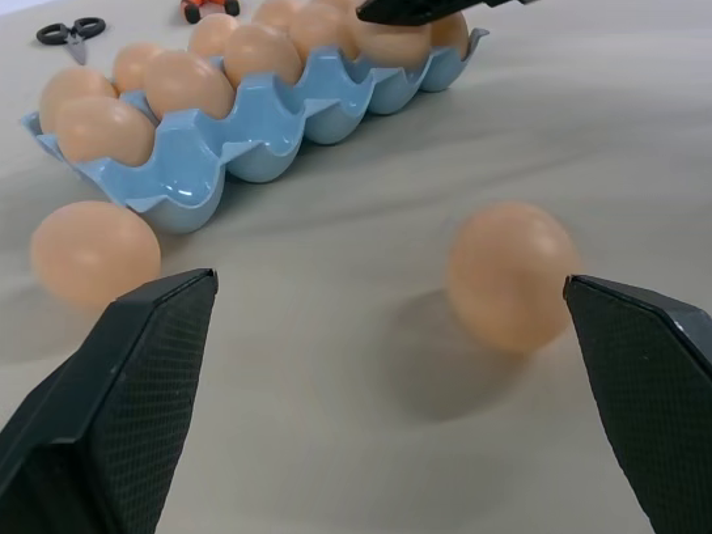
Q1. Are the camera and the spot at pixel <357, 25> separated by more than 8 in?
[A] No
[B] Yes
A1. B

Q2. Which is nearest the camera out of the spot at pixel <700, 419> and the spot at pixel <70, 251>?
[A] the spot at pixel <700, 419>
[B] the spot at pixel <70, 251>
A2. A

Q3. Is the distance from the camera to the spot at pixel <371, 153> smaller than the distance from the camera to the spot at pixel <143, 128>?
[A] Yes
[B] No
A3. B

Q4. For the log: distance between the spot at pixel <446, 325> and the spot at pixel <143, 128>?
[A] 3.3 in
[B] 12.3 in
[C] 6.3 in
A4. C

